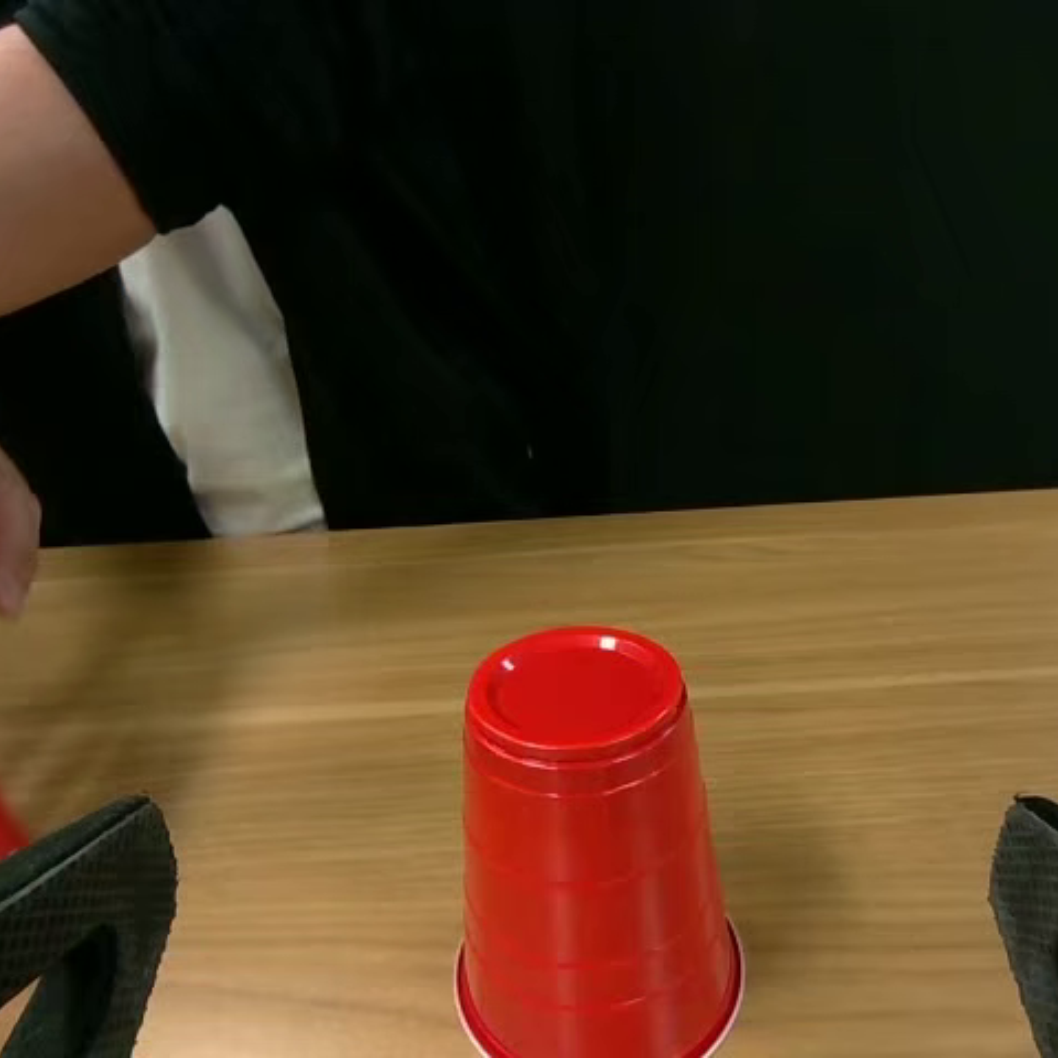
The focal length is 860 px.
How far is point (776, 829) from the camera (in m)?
0.339
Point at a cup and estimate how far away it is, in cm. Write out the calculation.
Pixel: (600, 948)
Edges: (466, 843), (710, 843)
Apparent span = 710 - 466 = 244 px
Physical span ≈ 7.0 cm
Depth = focal length × physical span / apparent span = 860 × 7.0 / 244 = 24.7 cm
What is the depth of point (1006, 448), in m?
0.868
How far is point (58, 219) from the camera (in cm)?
36.8
